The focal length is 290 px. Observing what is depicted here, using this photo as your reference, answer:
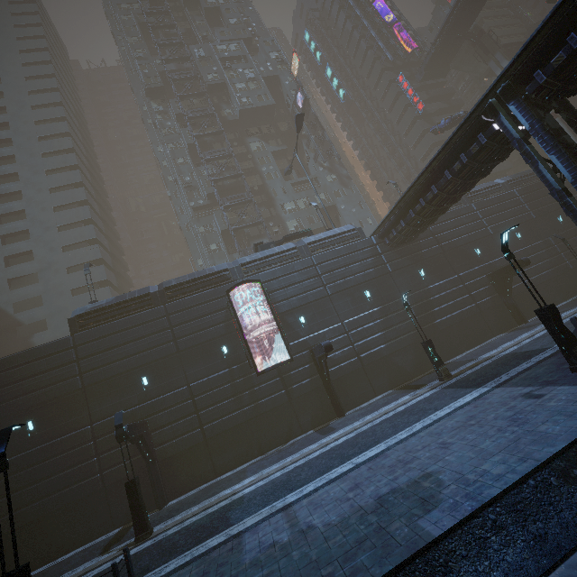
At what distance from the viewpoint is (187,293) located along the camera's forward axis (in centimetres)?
2183

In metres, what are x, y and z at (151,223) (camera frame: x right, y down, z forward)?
(-35.03, -16.65, 73.50)

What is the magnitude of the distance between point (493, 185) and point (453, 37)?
32935 mm

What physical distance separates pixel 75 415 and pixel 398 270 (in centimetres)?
2567

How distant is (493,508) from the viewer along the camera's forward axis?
19.9 feet

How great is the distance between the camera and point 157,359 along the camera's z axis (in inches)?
772

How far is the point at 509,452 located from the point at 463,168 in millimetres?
15242

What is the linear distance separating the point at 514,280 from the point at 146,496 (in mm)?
33156

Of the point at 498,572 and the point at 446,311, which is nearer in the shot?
the point at 498,572

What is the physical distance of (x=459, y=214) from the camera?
28.1m

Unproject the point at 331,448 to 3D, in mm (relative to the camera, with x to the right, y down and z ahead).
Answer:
(2078, 7766, 14000)

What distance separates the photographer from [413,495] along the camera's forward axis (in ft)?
24.4

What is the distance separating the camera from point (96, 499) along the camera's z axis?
54.9ft

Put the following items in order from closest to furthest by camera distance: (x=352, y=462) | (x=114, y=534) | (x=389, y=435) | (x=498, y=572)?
(x=498, y=572), (x=352, y=462), (x=389, y=435), (x=114, y=534)

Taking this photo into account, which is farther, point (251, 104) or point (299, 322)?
point (251, 104)

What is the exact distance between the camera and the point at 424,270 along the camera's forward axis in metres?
25.5

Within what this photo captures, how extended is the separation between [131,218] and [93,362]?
6459 cm

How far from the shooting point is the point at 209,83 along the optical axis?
4441 centimetres

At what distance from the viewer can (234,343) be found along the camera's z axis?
2092cm

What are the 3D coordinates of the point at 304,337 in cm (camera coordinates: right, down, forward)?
(121, 375, 2205)

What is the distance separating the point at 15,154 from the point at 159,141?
1837cm

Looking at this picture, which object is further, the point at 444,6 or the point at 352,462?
the point at 444,6

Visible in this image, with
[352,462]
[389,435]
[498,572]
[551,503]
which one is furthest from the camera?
[389,435]
